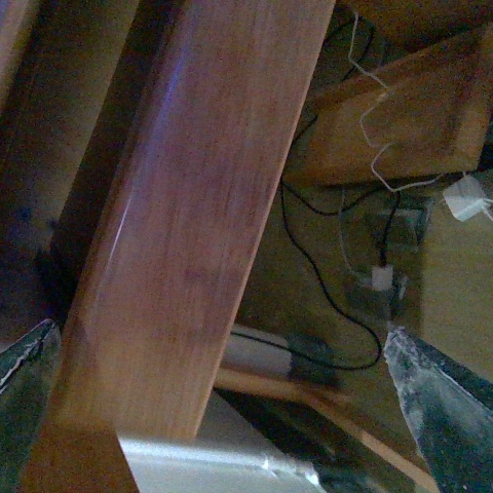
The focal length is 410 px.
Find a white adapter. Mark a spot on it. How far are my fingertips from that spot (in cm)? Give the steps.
Where the fingertips would meet: pixel (221, 338), depth ≈ 10.2 cm
White adapter: pixel (465, 197), depth ≈ 72.9 cm
Ahead = object depth − fingertip depth = 72.9 − 10.2 = 62.7 cm
Right of the fingertips ≈ 49.4 cm
Down from the fingertips ≈ -12.0 cm
Distance = √(ahead² + right² + down²) = √(62.7² + 49.4² + (-12.0)²) = 80.7 cm
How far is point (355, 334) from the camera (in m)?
0.860
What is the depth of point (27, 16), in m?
0.092
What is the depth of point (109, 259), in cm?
10.9
